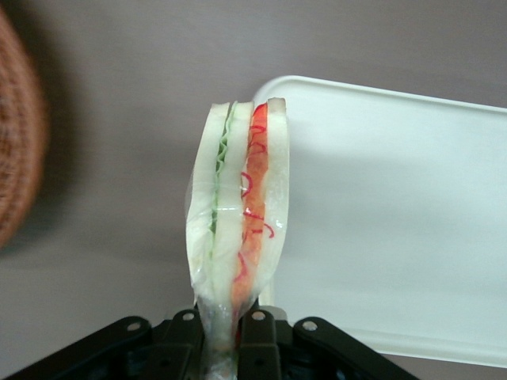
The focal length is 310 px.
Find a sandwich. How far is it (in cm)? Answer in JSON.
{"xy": [237, 206], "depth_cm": 14.1}
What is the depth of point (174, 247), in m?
0.31
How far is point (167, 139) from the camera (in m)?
0.27
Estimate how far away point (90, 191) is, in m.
0.29
